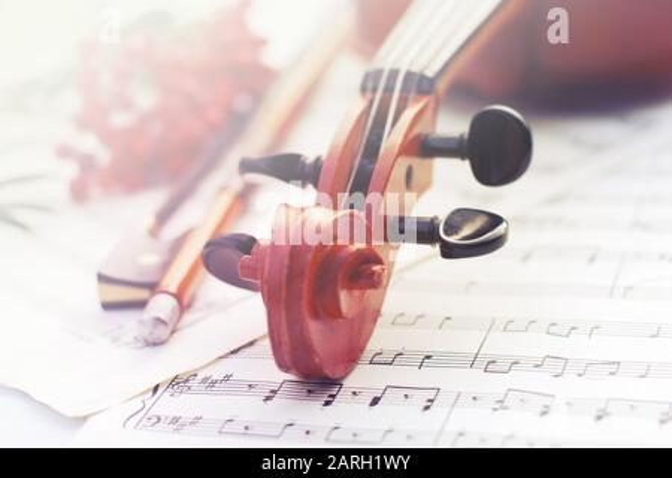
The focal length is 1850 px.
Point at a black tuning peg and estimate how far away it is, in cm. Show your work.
Pixel: (453, 232)
Edge pixels: (387, 230), (506, 233)
Size in the image = √((506 - 387)² + (233 - 230)²) = 119 px
Physical size ≈ 3.6 cm
Depth = focal length × physical size / size in the image = 1850 × 3.6 / 119 = 56.0 cm
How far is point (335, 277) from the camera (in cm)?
54.1
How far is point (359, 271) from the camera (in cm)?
55.0
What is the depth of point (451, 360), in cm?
58.8
